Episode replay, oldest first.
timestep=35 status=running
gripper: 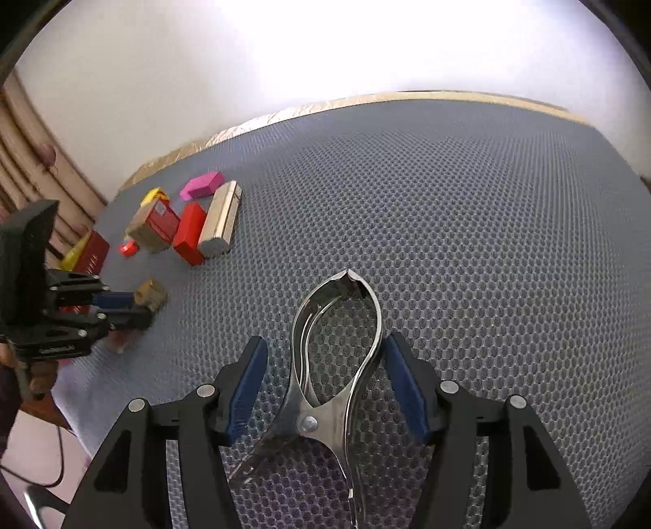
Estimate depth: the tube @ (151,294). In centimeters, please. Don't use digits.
Twenty-one centimetres
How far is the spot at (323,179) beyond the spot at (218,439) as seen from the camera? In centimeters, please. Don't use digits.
Nineteen centimetres
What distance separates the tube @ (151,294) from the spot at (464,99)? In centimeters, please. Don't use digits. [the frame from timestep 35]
Fifty-two centimetres
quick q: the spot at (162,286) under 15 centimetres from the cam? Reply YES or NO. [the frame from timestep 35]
NO
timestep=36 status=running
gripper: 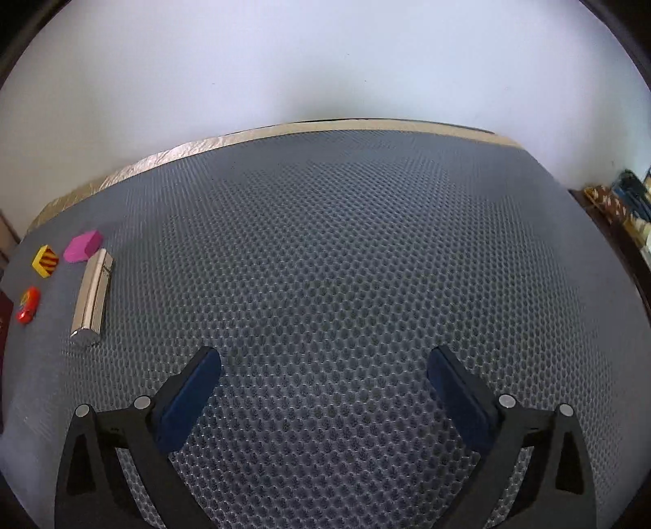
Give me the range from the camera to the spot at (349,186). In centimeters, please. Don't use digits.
Twenty-three centimetres
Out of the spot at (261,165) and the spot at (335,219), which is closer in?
The spot at (335,219)
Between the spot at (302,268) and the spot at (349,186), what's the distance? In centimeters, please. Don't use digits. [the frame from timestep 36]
Eleven centimetres
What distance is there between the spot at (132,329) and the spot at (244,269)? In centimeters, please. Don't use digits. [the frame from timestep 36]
Ten centimetres
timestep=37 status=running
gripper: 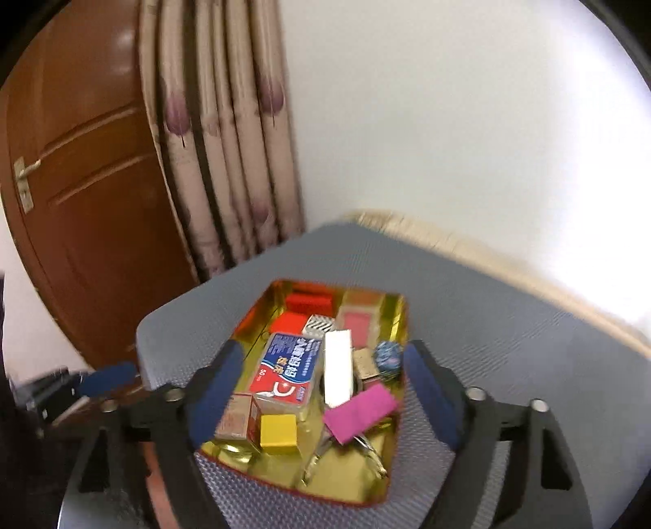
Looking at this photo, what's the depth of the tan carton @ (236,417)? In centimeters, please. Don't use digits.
Seventeen centimetres
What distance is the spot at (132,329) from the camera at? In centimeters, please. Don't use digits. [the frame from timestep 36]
Fifteen centimetres
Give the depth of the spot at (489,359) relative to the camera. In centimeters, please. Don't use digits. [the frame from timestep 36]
Thirteen centimetres
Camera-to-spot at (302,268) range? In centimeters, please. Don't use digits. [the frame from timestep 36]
Eighteen centimetres
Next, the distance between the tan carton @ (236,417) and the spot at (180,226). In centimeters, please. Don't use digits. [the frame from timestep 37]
Sixty-one centimetres
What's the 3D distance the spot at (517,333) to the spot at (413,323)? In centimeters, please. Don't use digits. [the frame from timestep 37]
Sixteen centimetres
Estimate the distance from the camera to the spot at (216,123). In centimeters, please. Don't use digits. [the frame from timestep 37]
Fifty-five centimetres
